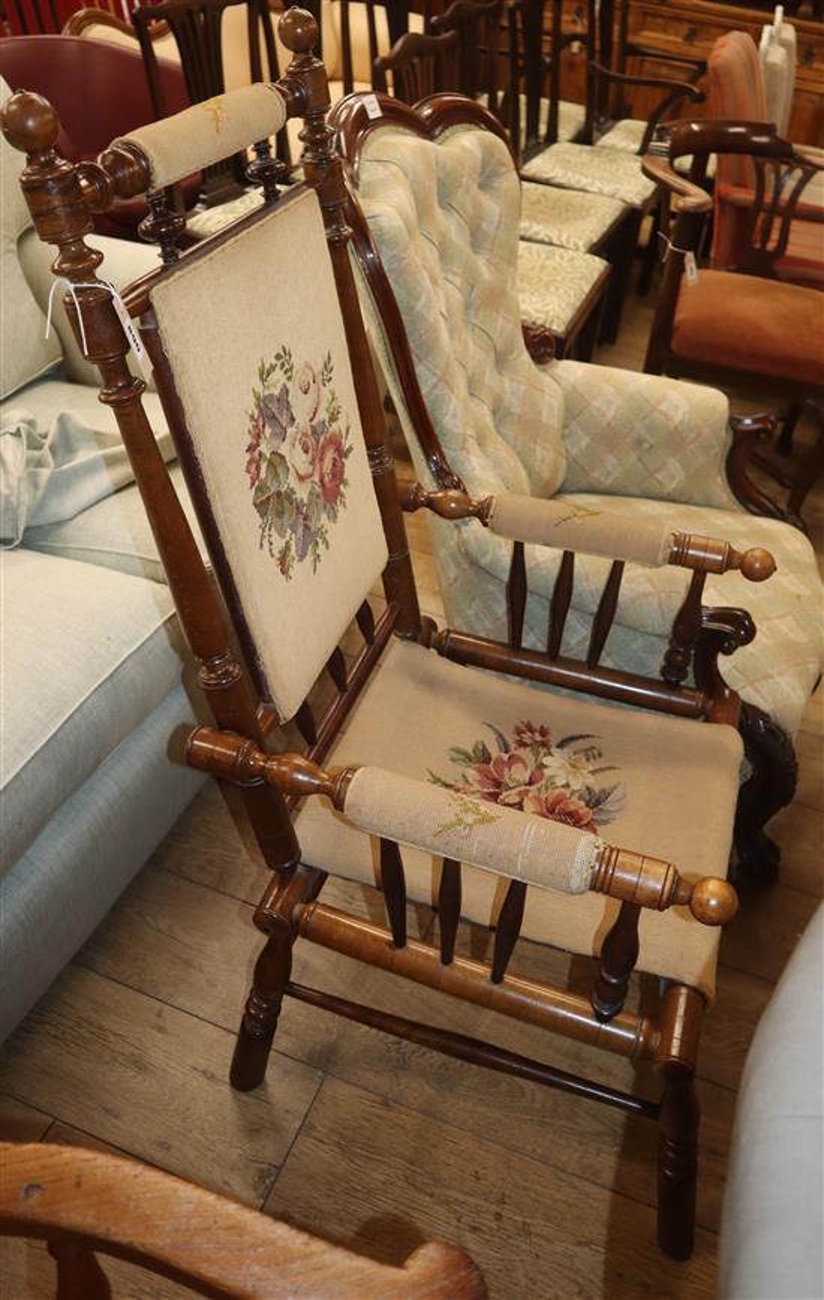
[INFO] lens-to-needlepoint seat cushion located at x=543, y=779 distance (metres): 1.2
